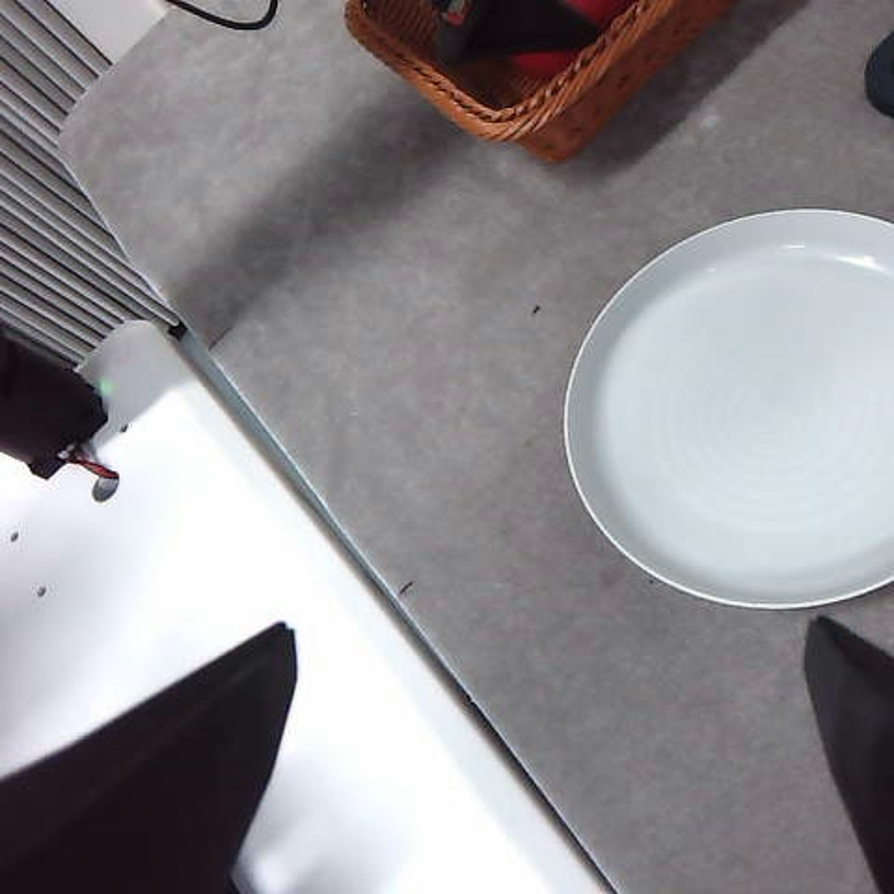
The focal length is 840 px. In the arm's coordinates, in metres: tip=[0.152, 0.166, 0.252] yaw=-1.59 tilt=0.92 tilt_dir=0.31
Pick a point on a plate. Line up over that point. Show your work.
Plate: pixel (790, 399)
Going straight down, the gripper lands at: (788, 796)
Offset right in the image ≈ 0.022 m
Offset up in the image ≈ 0.159 m
Image right, in the arm's axes = (cos(yaw), sin(yaw)) = (cos(-1.59), sin(-1.59)) = (-0.019, -1.000)
Image up, in the arm's axes = (-sin(yaw), cos(yaw)) = (1.000, -0.019)
Move = offset right × image right + offset up × image up = 0.022 × (-0.019, -1.000) + 0.159 × (1.000, -0.019) = (0.159, -0.025) m
Target = tip + move = (0.152, 0.166) + (0.159, -0.025) = (0.311, 0.141) m
Length of the move = √(0.159² + (-0.025)²) = 0.161 m
Lined up already (within 0.02 m)? 0.161 ≥ 0.02, so no
